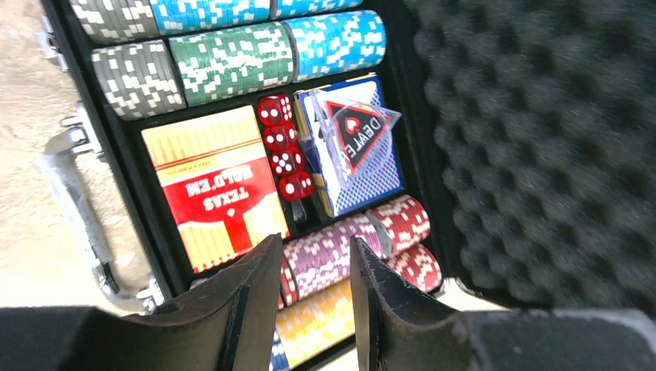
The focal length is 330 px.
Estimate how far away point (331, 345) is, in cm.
24.4
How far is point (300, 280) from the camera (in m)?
0.219
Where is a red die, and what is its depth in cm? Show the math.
Position in the image: (274, 106)
Edge pixels: (257, 113), (291, 108)
Span in pixels = √((291 − 257)² + (113 − 108)²) = 34 px
True span ≈ 2.3 cm
Depth = focal length × true span ÷ span in pixels = 330 × 2.3 ÷ 34 = 22.3 cm
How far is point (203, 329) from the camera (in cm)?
5.6
